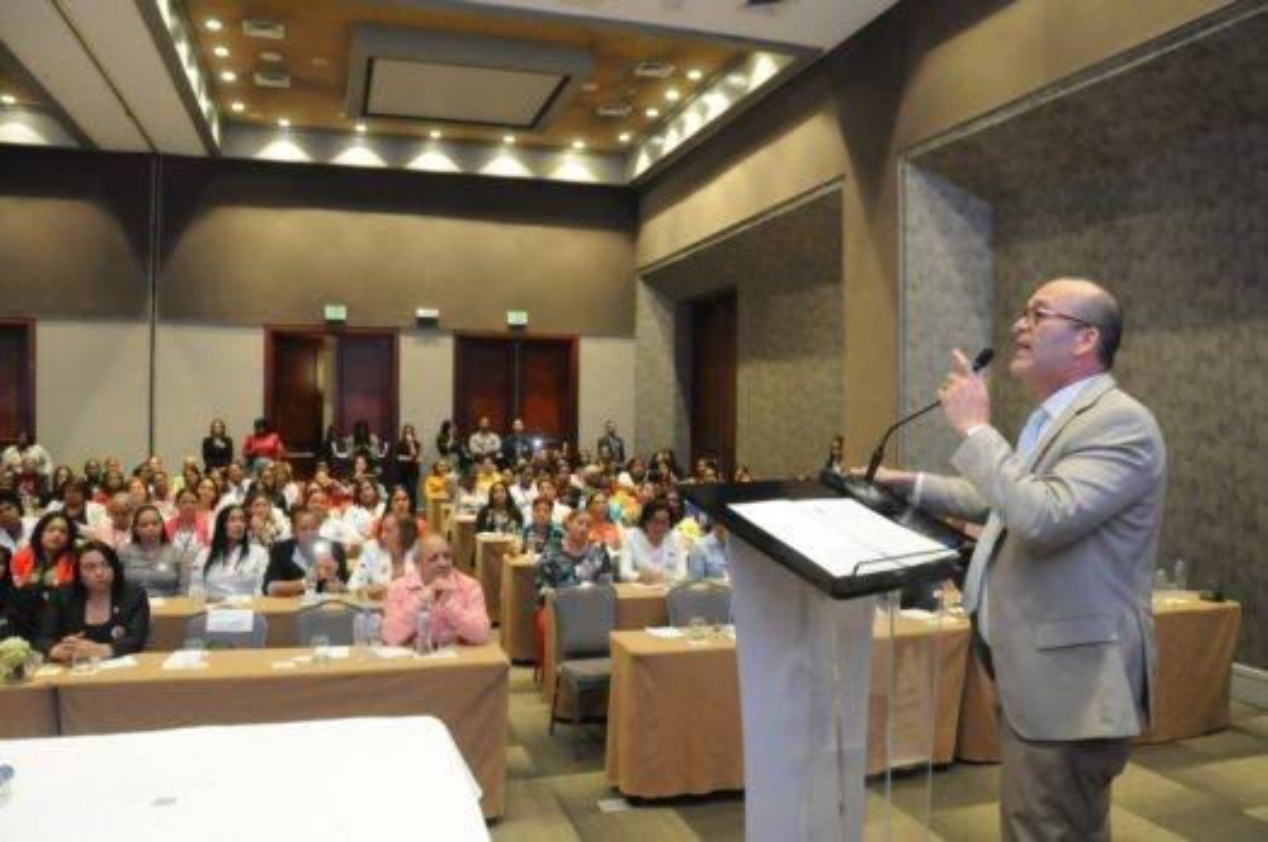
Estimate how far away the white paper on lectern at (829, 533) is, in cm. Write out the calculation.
Opposite edges: (728, 505), (957, 555)
Physical size parallel to the image plane: about 39.3 cm
Size in the image = sqrt((957 - 728)^2 + (555 - 505)^2) = 234 px
Focal length: about 1040 px
Distance from the camera = focal length * physical size / size in the image = 1040 * 39.3 / 234 = 174.7 cm
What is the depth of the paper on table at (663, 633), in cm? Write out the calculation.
Opposite edges: (647, 632), (684, 632)
Physical size parallel to the image plane: about 16.2 cm
Size in the image = 684 - 647 = 37 px
Distance from the camera = focal length * physical size / size in the image = 1040 * 16.2 / 37 = 455.4 cm
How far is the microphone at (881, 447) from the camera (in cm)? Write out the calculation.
Opposite edges: (862, 477), (993, 347)
Physical size parallel to the image plane: about 32.5 cm
Size in the image = sqrt((993 - 862)^2 + (477 - 347)^2) = 185 px
Distance from the camera = focal length * physical size / size in the image = 1040 * 32.5 / 185 = 182.7 cm
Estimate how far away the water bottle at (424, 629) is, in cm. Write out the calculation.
Opposite edges: (426, 606), (422, 653)
Physical size parallel to the image plane: about 19.0 cm
Size in the image = sqrt((426 - 422)^2 + (653 - 606)^2) = 47 px
Distance from the camera = focal length * physical size / size in the image = 1040 * 19.0 / 47 = 420.4 cm
